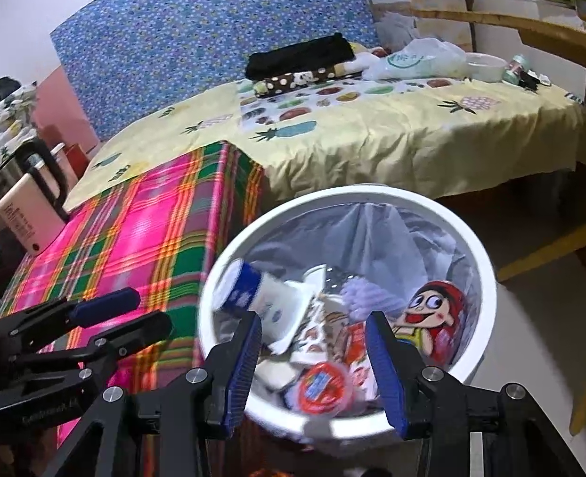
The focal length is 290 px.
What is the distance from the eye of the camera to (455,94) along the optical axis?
2.165ft

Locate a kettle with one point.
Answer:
(30,171)

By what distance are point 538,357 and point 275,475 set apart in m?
0.699

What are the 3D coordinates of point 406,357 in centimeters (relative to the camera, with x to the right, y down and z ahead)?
(3.6, 3.8, 8.3)

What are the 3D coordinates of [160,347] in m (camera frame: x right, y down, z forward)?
(-0.116, 0.092, 0.220)

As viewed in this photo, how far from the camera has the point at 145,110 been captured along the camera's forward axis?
131.2 centimetres

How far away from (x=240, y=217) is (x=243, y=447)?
12.01 inches

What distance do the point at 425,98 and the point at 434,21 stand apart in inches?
20.48

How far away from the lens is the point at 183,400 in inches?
2.55

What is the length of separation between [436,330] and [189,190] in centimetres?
36.8

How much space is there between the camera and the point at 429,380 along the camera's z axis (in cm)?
6.8

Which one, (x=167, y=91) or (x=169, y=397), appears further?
(x=167, y=91)

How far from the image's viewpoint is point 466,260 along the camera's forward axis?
0.695ft

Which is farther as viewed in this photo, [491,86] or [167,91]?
[167,91]

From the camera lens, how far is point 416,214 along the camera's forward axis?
0.871 ft

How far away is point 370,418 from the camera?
138 mm

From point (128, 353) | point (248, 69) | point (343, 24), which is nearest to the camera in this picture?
point (128, 353)

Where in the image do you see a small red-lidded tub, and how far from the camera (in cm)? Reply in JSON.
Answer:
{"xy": [324, 388], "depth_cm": 18.0}

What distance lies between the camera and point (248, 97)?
1.083 metres
